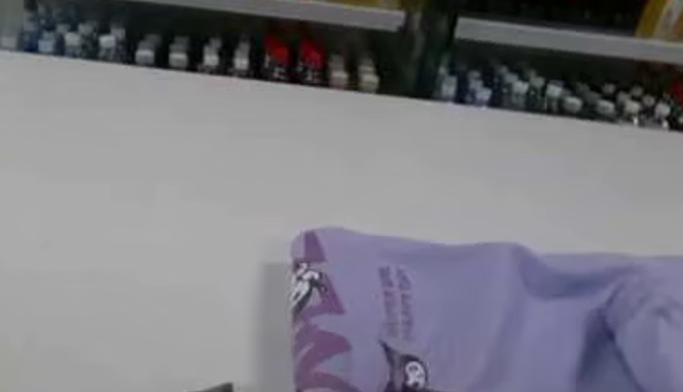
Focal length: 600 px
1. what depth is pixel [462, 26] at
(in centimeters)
132.8
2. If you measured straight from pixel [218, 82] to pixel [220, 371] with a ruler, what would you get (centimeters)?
35.3
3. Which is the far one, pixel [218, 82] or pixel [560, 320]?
pixel [218, 82]
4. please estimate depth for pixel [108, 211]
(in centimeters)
33.6
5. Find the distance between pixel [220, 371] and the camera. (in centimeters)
24.7
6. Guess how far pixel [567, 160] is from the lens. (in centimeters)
52.3
